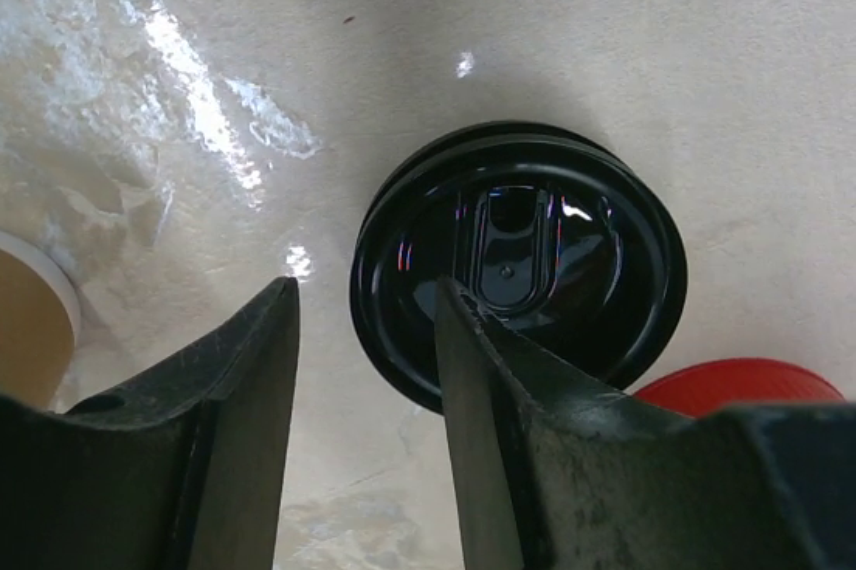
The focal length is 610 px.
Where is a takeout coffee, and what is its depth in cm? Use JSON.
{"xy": [523, 262], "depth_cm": 17.6}
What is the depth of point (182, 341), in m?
0.216
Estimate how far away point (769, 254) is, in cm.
20.0
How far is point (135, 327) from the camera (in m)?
0.214
